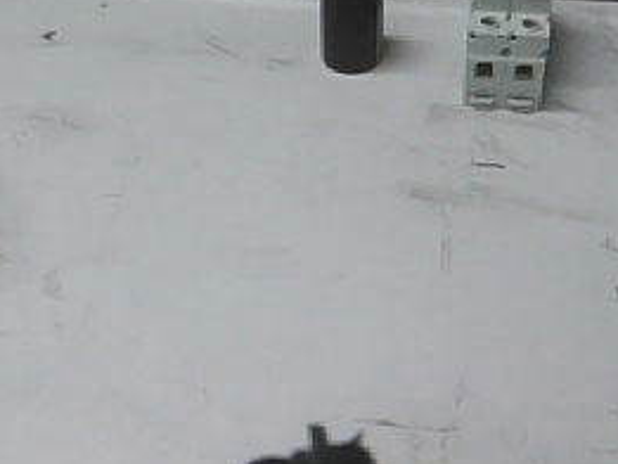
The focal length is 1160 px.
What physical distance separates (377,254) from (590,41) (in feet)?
0.591

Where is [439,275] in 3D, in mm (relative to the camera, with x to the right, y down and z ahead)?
(52, 17, 462)

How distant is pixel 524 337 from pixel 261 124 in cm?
16.7

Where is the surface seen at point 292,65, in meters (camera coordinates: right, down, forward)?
(-0.008, -0.081, 0.567)

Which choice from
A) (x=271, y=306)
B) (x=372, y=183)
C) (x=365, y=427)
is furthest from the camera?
(x=372, y=183)

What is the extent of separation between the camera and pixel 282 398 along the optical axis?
0.421 m

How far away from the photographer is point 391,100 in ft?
1.786

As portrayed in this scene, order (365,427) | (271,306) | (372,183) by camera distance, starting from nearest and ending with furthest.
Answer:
1. (365,427)
2. (271,306)
3. (372,183)

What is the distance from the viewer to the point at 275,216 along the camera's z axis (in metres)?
0.491

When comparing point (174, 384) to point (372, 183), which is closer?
point (174, 384)

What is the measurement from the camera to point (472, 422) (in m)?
0.410

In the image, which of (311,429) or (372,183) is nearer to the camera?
(311,429)

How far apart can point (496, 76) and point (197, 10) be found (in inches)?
6.68

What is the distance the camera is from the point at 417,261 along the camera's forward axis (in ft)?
1.536

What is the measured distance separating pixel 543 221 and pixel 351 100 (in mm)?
115

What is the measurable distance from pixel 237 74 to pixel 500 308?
19.0 cm

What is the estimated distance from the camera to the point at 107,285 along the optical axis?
46.5 cm

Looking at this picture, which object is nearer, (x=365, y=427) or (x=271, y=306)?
(x=365, y=427)

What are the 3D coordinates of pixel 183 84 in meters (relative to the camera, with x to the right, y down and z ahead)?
(-0.060, -0.071, 0.559)

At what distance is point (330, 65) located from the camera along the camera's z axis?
0.562 metres

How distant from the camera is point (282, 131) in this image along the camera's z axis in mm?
532

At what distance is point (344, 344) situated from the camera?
439mm
